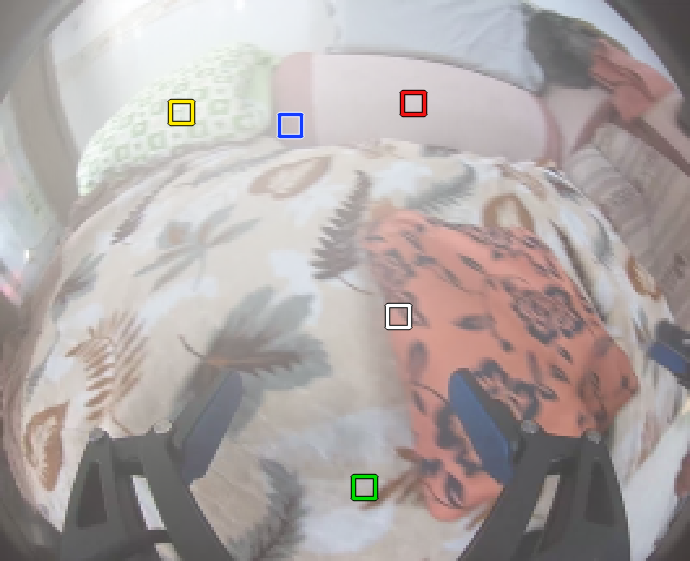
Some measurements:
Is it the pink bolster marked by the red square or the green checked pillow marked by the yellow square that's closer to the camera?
The green checked pillow is nearer the lens.

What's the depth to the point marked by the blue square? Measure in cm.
Approximately 47.5 cm.

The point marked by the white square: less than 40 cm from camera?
Yes

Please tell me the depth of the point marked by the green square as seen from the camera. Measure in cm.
Estimated at 15.6 cm.

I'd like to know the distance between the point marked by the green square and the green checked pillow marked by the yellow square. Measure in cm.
About 61.6 cm, straight-line.

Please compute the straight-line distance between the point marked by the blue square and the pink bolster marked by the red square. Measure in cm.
That's roughly 27.3 cm.

